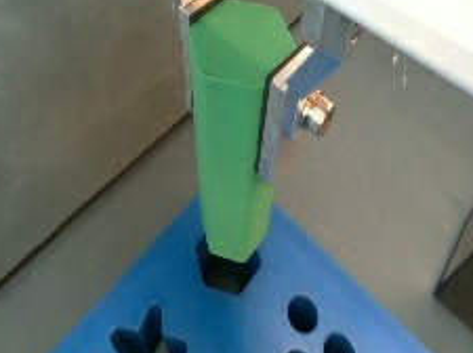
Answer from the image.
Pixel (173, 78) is 4 cm above the table.
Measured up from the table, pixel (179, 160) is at 0 cm.
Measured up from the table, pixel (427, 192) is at 0 cm.
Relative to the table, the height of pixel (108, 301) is 5 cm.
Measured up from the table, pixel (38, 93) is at 9 cm.
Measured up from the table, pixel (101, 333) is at 5 cm.
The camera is 24 cm above the table.
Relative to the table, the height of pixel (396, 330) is 5 cm.
